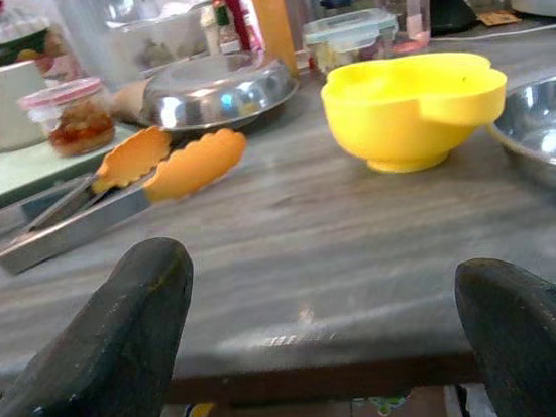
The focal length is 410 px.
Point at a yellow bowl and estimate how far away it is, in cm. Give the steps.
Position in the image: (414, 105)
Endpoints: (328, 124), (503, 102)
Size in the image = √((503 − 328)² + (124 − 102)²) = 176 px
Actual size ≈ 10.3 cm
Distance from the camera = focal length × actual size / size in the image = 410 × 10.3 / 176 = 24.0 cm
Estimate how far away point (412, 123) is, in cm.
23.4
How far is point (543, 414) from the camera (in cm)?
6.9
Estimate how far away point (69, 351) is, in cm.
6.0
